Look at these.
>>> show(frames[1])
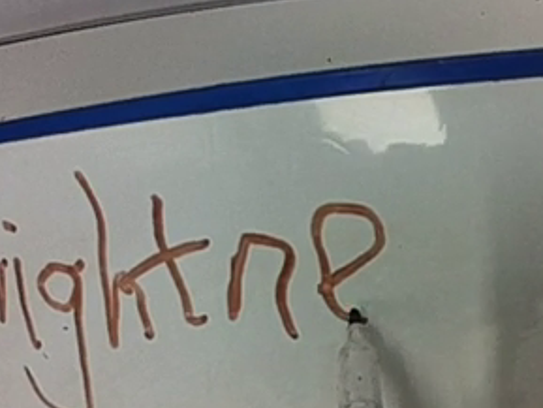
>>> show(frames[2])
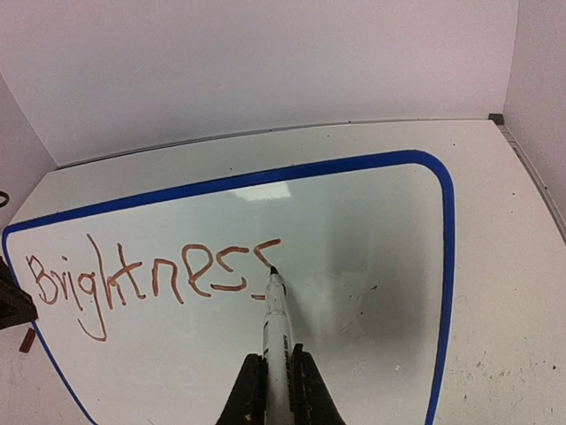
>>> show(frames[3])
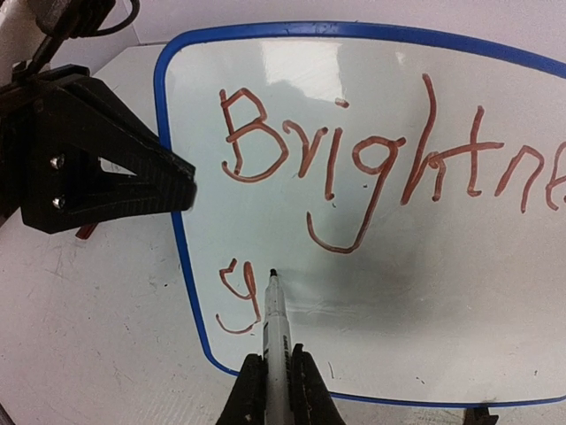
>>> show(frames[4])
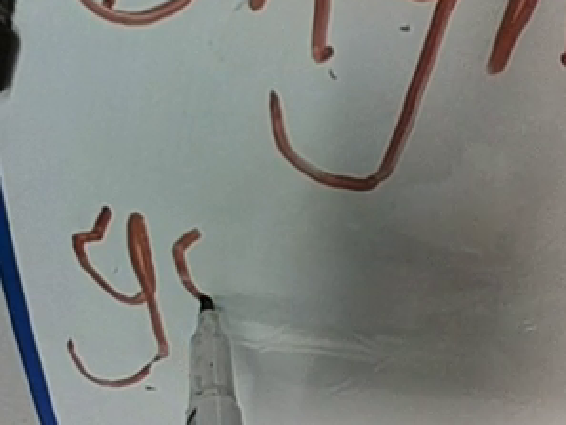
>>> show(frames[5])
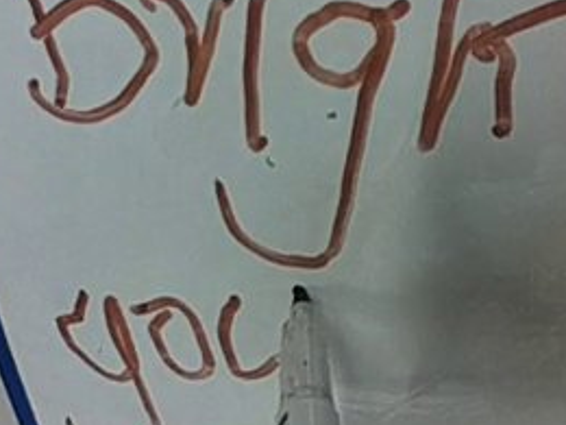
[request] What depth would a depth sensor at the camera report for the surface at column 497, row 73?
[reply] About 11.6 cm from the camera.
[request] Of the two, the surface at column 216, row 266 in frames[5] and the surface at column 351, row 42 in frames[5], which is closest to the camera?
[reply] The surface at column 351, row 42 in frames[5] is the nearer one.
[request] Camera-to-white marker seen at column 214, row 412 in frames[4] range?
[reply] About 10.8 cm.
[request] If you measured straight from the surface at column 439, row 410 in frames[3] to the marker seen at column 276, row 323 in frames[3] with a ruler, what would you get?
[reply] 18.1 cm
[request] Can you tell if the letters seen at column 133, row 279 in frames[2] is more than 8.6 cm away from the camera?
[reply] yes
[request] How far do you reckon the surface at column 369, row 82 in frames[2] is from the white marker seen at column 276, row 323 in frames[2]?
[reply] approx 48.4 cm
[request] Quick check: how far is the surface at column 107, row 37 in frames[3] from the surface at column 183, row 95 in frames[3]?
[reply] That's roughly 77.4 cm.
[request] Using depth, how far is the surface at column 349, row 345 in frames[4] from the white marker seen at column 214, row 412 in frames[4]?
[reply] approx 4.4 cm
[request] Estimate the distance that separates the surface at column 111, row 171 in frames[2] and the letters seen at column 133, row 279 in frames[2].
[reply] Best guess: 55.1 cm.
